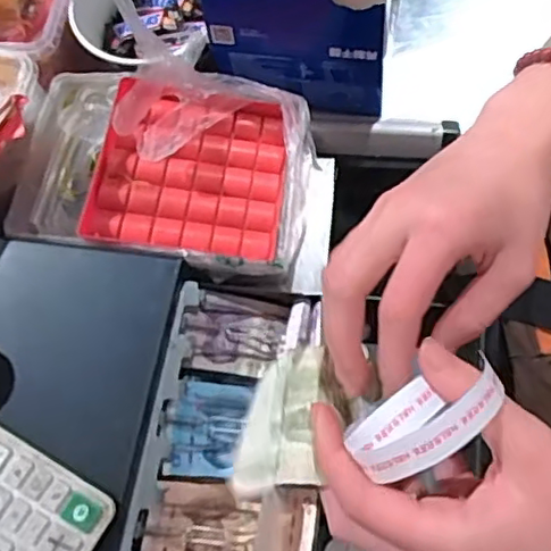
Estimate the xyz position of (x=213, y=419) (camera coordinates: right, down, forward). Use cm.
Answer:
(-4.5, 10.9, 59.6)

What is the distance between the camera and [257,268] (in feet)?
1.94

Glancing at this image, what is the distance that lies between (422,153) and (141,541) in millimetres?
421

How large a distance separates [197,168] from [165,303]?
13.7 centimetres

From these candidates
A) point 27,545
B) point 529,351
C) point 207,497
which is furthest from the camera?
point 207,497

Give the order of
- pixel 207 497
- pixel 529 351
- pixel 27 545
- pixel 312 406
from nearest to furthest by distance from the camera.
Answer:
pixel 312 406 < pixel 529 351 < pixel 27 545 < pixel 207 497

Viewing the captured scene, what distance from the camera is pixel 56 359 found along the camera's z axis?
565 mm

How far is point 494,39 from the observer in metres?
0.77

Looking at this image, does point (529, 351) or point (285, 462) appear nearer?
point (285, 462)

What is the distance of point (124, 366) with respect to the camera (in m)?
0.56

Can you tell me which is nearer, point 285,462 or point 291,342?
point 285,462

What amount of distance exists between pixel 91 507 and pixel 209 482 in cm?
9.4

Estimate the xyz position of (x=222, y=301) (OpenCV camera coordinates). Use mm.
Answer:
(-41, 17, 610)

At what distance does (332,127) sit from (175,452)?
1.102ft

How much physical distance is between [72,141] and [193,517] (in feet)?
1.10

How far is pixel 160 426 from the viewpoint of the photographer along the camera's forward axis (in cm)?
57.9

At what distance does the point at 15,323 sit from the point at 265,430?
0.939 feet

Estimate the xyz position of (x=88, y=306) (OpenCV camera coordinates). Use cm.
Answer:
(-14.2, 1.8, 58.0)

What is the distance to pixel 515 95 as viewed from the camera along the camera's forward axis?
342mm

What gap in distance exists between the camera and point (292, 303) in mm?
621

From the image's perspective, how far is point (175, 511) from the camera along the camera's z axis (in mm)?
577

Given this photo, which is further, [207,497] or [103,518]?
[207,497]

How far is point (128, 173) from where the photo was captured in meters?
0.63
